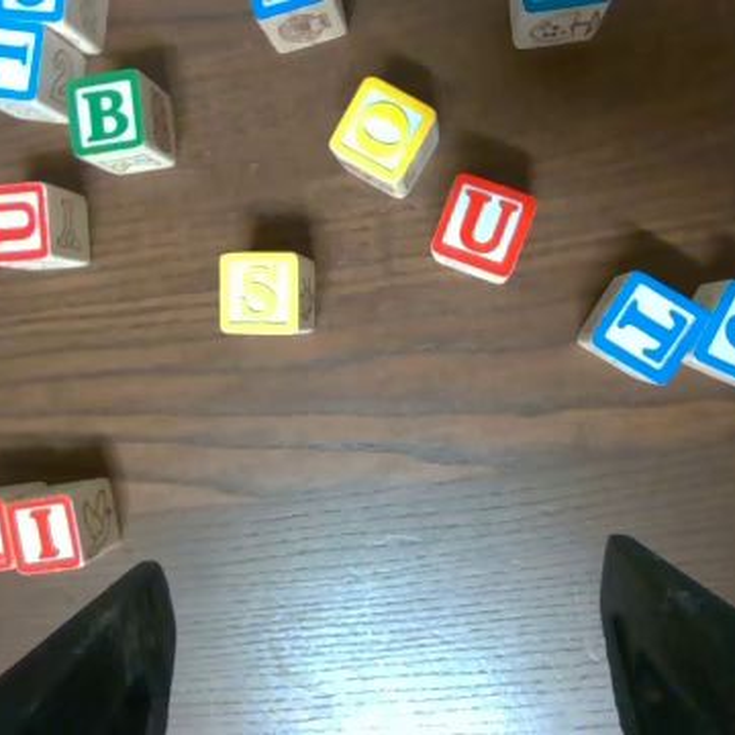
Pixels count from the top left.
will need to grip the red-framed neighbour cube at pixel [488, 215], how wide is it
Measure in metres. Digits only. 0.029
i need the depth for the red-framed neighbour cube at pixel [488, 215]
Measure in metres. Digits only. 0.234
